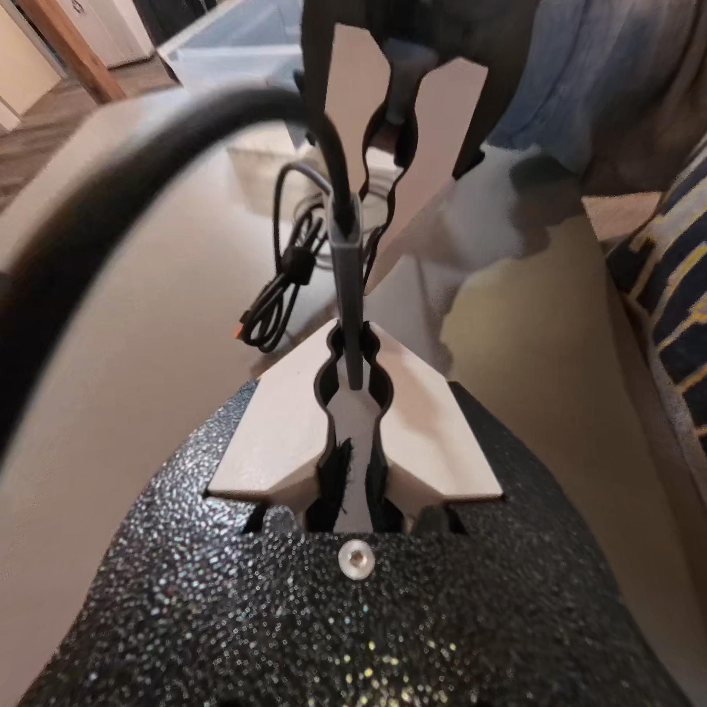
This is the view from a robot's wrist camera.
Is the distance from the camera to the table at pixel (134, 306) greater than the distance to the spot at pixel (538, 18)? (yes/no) yes
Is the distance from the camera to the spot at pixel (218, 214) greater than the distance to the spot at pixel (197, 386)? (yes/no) yes
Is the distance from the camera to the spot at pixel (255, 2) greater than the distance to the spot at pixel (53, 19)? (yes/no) no
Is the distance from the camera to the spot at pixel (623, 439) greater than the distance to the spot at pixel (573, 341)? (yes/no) no
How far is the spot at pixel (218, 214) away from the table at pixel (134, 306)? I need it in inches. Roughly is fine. ~5 inches
